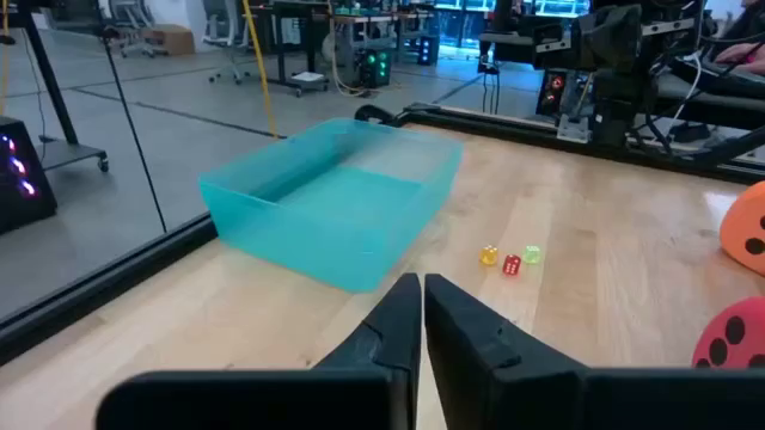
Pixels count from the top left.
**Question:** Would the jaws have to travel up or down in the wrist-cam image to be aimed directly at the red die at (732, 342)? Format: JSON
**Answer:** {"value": "down"}

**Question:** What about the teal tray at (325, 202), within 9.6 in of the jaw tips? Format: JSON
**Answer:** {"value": false}

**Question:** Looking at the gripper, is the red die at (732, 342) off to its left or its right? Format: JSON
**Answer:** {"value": "right"}

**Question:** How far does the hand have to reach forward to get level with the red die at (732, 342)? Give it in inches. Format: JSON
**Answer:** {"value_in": 3.6}

